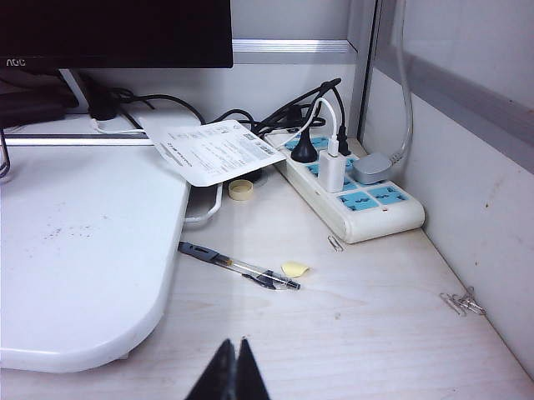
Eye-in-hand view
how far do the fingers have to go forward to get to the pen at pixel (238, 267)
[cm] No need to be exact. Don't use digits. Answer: twenty-two centimetres
